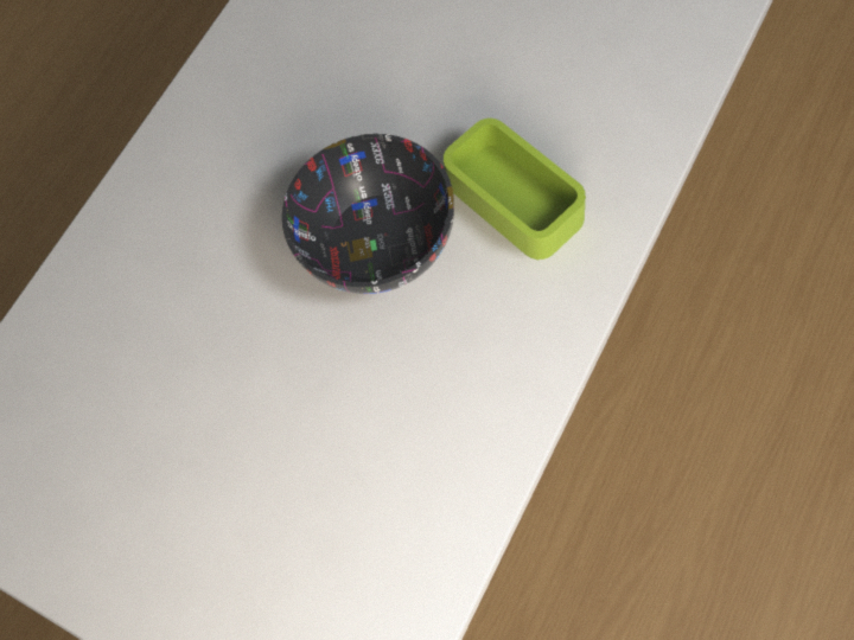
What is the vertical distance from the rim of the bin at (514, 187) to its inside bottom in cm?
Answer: 3.7
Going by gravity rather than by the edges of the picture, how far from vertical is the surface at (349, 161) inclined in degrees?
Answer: 22
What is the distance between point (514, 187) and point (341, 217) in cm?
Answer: 17.6
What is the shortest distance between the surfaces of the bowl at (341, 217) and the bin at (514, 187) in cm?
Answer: 0.8
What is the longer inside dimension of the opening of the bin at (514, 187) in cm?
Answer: 12.4
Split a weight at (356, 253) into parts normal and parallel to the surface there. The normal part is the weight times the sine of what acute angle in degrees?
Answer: 90
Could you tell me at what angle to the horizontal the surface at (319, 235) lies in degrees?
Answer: 46
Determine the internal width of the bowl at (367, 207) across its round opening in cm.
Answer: 15.5
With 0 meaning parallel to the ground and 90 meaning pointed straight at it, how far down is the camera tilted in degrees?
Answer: 66
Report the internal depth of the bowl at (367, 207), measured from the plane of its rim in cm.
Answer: 5.9
